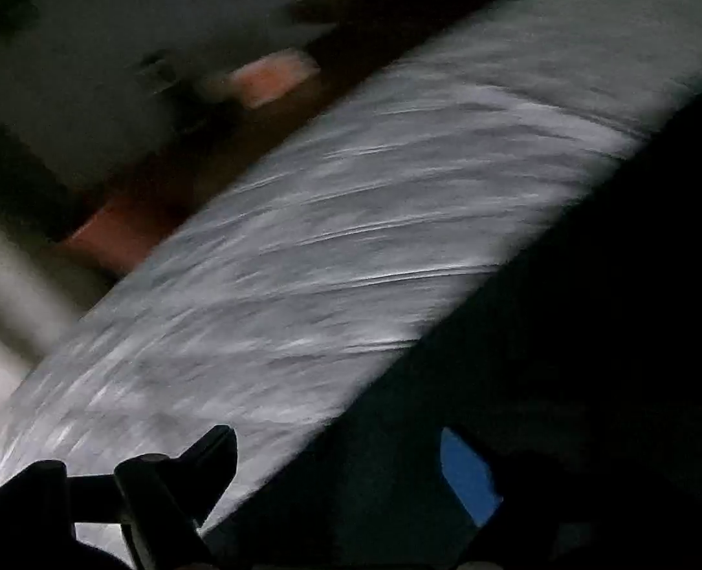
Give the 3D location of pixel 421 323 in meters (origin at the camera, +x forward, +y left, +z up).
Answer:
(0.239, -0.035, -0.019)

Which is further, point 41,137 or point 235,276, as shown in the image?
point 41,137

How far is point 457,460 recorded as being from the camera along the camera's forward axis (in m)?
0.12

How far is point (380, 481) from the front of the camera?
0.19 meters

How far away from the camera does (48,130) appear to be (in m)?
0.87

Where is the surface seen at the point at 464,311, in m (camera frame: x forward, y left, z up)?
(0.230, -0.055, -0.012)

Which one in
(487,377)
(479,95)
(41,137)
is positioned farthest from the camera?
(41,137)

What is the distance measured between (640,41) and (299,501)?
0.41 metres

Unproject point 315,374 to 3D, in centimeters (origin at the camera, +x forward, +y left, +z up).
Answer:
(25.0, 1.9, -4.7)

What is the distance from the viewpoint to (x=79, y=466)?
295 mm

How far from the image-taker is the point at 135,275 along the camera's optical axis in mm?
432

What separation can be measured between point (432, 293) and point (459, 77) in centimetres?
23.4

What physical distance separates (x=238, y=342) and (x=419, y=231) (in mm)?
130

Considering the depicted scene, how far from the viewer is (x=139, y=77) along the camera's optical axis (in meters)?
0.92

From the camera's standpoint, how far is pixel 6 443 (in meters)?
0.38

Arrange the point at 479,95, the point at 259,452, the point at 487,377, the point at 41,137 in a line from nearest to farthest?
1. the point at 487,377
2. the point at 259,452
3. the point at 479,95
4. the point at 41,137

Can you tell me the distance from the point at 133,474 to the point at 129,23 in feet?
3.48

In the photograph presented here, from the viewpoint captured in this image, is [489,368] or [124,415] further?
[124,415]

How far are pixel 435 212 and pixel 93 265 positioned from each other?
2.611ft

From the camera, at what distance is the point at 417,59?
44.4 cm

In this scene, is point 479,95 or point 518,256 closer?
point 518,256

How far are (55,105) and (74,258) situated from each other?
0.36m

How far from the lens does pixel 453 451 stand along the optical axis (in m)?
0.12
